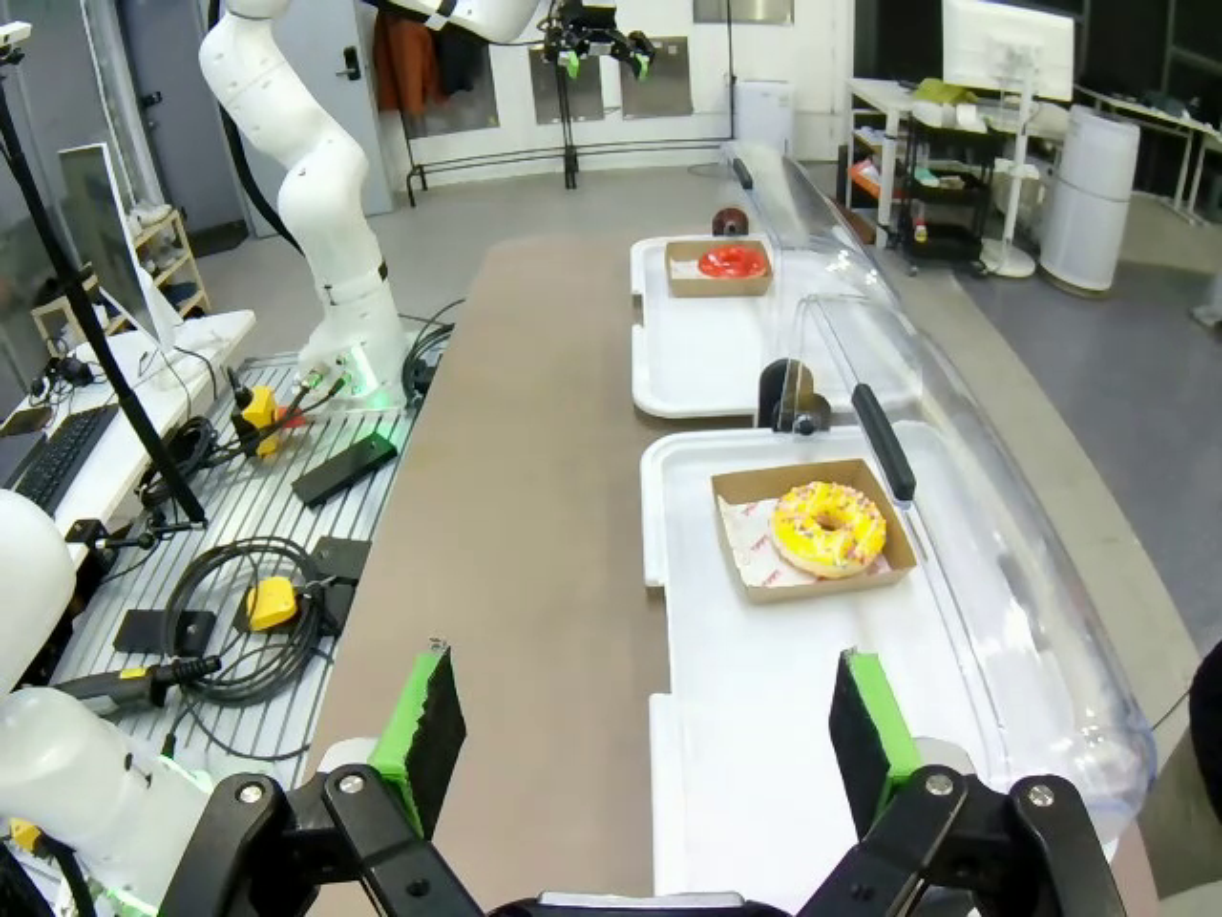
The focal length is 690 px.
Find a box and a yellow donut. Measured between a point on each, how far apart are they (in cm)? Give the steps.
Box: pixel (739, 488), depth ≈ 59.7 cm
Yellow donut: pixel (829, 530), depth ≈ 54.3 cm
Gap across the image ≈ 7.3 cm
Depth gap = 59.7 - 54.3 = 5.4 cm
Distance = √(gap across the image² + depth gap²) = √(7.3² + 5.4²) = 9.1 cm
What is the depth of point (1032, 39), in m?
2.282
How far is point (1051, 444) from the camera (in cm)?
193.8
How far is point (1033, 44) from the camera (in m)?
2.296
